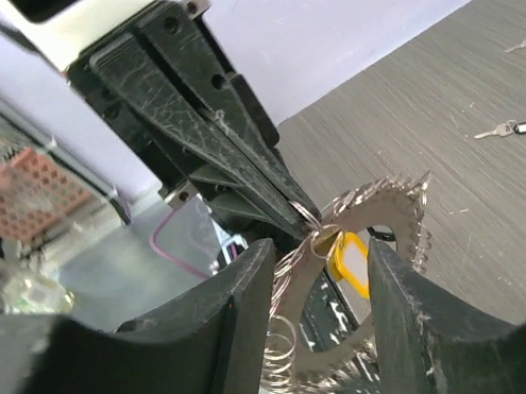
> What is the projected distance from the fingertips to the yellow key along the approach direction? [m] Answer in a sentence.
Along the gripper's pointing direction, the yellow key lies ahead of the fingertips by 0.026 metres.
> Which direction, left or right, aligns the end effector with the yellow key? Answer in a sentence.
Relative to the end effector, the yellow key falls on the right.
